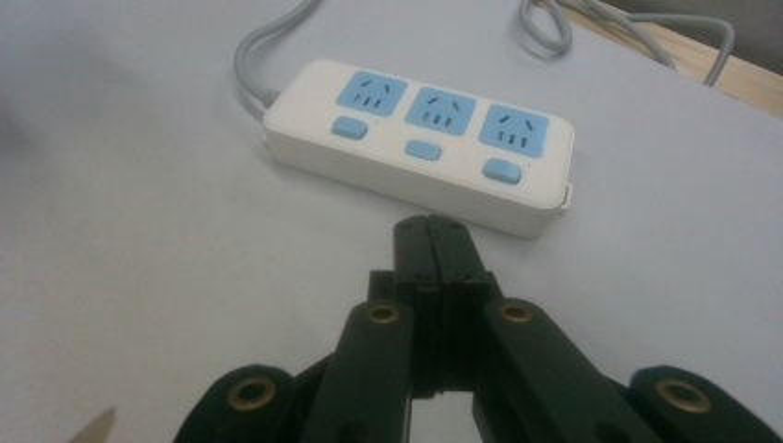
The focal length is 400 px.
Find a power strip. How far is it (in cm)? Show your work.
Location: (466, 154)
Opposite edges: (270, 109), (569, 184)
Apparent size = sqrt((569 - 270)^2 + (184 - 109)^2) = 308 px
True size: about 16.6 cm
Depth = focal length * true size / apparent size = 400 * 16.6 / 308 = 21.6 cm
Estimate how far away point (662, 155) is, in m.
0.253
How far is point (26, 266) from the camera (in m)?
0.201
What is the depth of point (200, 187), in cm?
23.1
